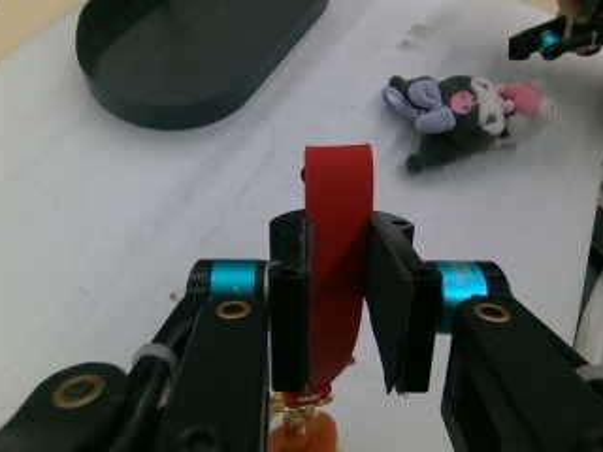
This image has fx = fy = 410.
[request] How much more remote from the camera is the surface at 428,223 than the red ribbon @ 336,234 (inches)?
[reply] about 9.0 inches
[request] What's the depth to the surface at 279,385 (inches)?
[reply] about 3.3 inches
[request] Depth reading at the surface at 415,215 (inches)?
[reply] about 12.8 inches
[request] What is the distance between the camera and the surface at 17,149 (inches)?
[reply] about 11.9 inches
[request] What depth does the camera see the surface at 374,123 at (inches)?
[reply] about 14.6 inches
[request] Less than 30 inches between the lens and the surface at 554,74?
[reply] yes
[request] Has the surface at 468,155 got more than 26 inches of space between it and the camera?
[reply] no
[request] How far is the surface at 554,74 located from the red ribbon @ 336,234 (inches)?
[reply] about 18.5 inches
